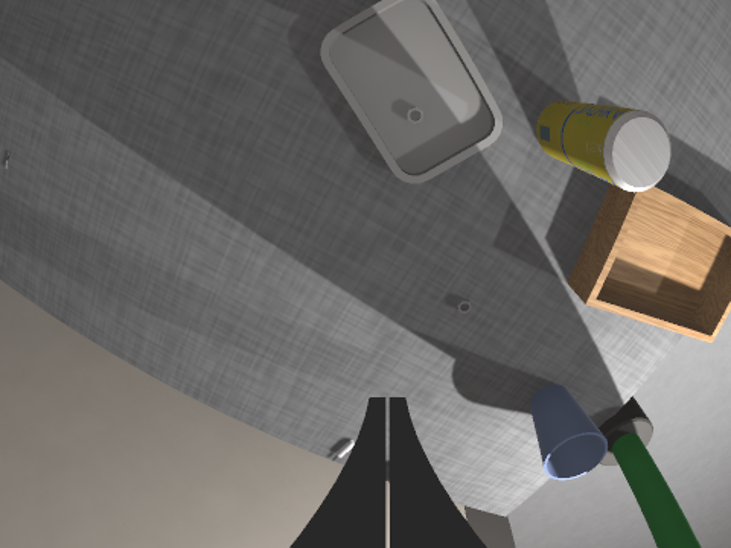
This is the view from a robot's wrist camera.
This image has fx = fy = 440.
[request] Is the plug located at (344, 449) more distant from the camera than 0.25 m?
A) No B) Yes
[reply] B)
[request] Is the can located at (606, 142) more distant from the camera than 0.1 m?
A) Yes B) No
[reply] A)
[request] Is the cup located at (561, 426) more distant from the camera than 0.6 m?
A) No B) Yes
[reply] A)
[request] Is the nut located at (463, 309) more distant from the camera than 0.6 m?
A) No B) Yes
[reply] A)
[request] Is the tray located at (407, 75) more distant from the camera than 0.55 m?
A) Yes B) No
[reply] B)
